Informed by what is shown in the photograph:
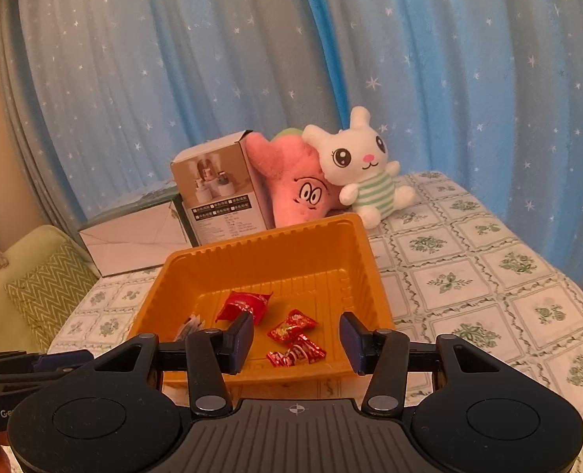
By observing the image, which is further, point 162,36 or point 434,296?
point 162,36

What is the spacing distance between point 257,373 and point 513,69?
0.774m

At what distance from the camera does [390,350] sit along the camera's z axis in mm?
80

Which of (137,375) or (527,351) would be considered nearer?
(137,375)

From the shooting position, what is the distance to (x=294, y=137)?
492 millimetres

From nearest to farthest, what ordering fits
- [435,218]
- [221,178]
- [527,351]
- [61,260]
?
[527,351] < [435,218] < [221,178] < [61,260]

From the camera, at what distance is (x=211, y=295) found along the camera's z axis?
0.407 m

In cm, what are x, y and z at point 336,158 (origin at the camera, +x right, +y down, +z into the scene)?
(6.7, -11.7, 42.9)

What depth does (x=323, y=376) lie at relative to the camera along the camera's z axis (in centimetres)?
19.8

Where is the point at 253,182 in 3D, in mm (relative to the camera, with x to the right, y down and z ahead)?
(-63, -89, 481)

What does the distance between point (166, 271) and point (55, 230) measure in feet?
4.022

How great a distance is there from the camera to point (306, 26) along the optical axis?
1.638 feet

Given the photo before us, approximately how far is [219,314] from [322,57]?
1.762 feet

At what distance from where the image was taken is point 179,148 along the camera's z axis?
811 millimetres

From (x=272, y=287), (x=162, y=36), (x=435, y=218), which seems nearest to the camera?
(x=272, y=287)

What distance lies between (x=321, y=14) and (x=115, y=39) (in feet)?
2.074

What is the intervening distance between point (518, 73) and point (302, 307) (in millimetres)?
701

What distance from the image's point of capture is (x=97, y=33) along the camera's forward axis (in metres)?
0.631

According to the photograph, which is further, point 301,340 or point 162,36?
point 162,36

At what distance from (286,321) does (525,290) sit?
282 millimetres

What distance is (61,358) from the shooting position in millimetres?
165

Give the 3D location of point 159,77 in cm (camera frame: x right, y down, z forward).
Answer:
(-38.5, -46.6, 70.6)

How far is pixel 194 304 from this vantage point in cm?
39.5
